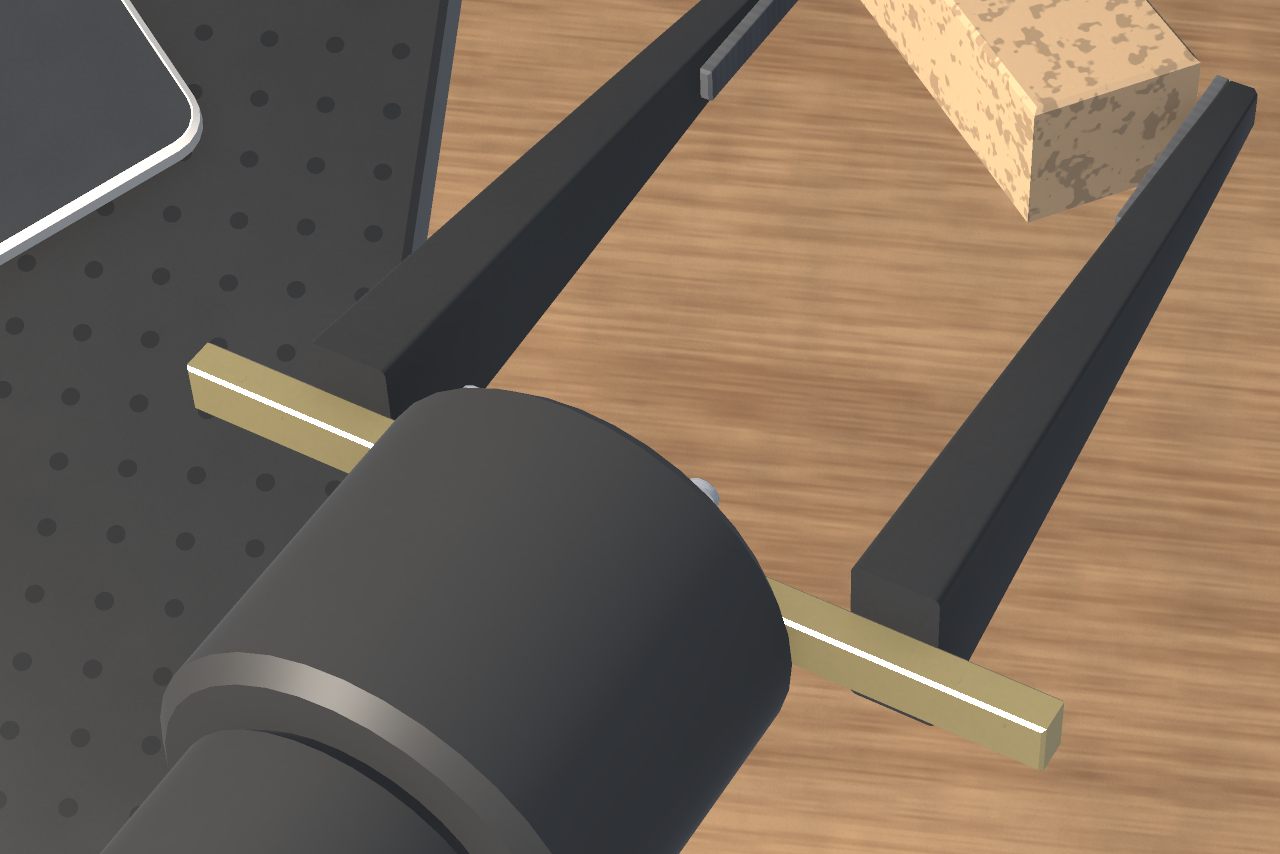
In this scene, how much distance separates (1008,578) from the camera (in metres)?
0.446

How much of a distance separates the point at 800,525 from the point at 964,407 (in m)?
0.113

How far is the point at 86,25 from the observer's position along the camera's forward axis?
32.42 inches

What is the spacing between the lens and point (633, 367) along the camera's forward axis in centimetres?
180.8

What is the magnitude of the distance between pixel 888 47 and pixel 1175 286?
213mm

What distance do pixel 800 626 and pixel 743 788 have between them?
131.1 centimetres

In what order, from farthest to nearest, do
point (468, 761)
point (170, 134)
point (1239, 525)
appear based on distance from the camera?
point (1239, 525), point (170, 134), point (468, 761)

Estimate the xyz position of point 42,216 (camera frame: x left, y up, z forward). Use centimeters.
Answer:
(14.6, 5.1, 80.5)

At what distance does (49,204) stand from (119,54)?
4.3 centimetres

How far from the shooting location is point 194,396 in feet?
1.527

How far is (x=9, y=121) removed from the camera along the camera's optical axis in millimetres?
814

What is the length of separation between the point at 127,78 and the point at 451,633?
45.3cm

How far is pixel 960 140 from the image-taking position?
1.852 meters

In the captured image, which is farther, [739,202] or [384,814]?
[739,202]

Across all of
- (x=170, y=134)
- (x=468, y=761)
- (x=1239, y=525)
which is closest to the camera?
(x=468, y=761)

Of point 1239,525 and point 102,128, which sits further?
point 1239,525

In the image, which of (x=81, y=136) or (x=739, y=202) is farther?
(x=739, y=202)

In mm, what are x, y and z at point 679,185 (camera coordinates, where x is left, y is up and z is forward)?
(-22, 135, 1845)

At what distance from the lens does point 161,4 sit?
834mm

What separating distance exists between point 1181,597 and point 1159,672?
0.143ft

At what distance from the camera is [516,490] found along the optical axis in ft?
1.331

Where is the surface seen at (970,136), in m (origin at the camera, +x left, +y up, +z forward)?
(-0.051, 0.045, 0.507)

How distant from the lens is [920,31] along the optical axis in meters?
0.513
